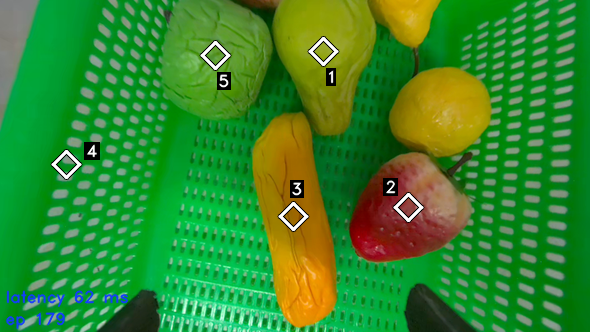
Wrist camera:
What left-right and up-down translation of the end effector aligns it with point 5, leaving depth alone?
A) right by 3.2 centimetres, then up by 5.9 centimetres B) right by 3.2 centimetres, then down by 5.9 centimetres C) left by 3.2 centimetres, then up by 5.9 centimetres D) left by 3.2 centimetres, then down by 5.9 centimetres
C
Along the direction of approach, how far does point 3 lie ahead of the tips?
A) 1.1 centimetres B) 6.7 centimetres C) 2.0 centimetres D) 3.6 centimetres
B
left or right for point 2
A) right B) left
A
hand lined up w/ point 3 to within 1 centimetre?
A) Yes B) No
B
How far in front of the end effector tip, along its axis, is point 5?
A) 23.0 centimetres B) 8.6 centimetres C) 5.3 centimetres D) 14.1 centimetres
B
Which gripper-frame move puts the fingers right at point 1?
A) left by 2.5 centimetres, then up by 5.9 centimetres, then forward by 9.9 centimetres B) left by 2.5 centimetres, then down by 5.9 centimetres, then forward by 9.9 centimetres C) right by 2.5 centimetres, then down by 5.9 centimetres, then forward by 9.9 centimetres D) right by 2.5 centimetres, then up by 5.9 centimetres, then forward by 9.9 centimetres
D
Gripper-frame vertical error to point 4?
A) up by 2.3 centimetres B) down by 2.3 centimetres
A
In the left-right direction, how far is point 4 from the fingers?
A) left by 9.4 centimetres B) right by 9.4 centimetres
A
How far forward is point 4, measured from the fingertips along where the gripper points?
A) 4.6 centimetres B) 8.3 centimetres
A
